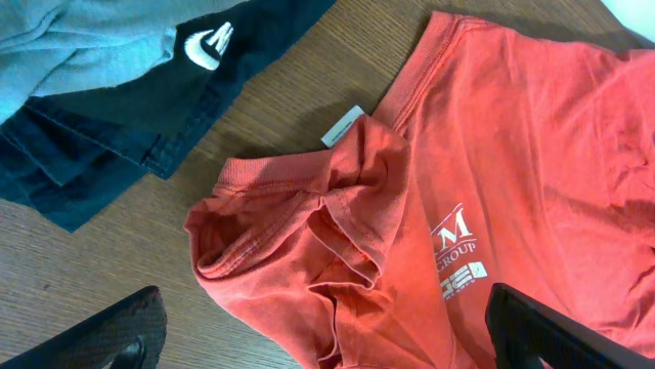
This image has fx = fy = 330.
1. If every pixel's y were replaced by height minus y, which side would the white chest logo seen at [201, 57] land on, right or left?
left
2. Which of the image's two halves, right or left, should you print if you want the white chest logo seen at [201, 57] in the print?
left
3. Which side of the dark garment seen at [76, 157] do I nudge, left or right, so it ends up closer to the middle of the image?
left
